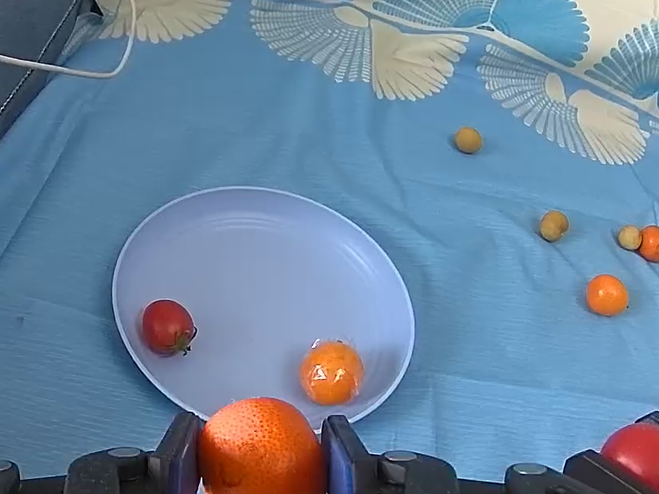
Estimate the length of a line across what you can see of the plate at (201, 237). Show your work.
Physical size ≈ 19.7 cm
Edge pixels: (111, 293), (414, 318)
Size in the image = √((414 − 111)² + (318 − 293)²) = 304 px
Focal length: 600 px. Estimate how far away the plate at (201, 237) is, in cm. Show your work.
Depth = focal length × physical size / size in the image = 600 × 19.7 / 304 = 38.9 cm
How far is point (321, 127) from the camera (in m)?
0.53
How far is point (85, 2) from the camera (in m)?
0.59
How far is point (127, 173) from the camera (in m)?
0.45
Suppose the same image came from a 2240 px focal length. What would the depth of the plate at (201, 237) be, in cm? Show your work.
Depth = focal length × physical size / size in the image = 2240 × 19.7 / 304 = 145.2 cm
